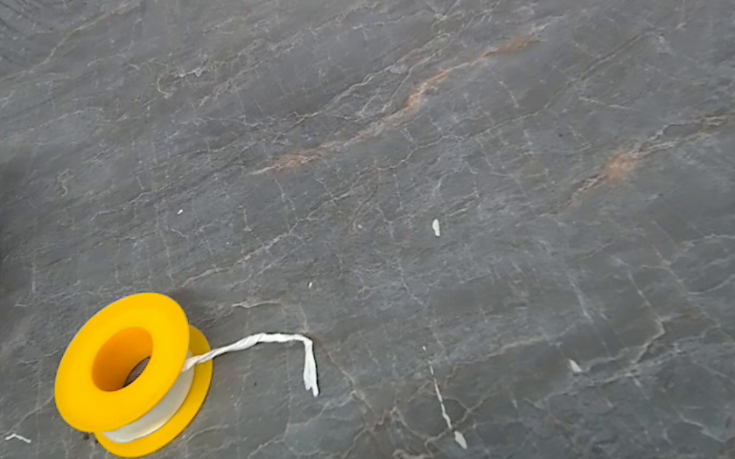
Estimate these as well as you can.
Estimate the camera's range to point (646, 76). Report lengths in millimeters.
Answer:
287 mm.
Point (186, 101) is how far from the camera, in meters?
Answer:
Point (186, 101) sits about 0.380 m away.
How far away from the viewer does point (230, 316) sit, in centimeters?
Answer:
Estimated at 27.0 cm.
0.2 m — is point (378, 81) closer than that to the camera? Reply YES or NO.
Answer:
NO
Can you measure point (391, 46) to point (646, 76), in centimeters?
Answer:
Around 14.4 cm.
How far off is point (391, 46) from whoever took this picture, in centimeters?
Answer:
I'd say 35.5 cm.
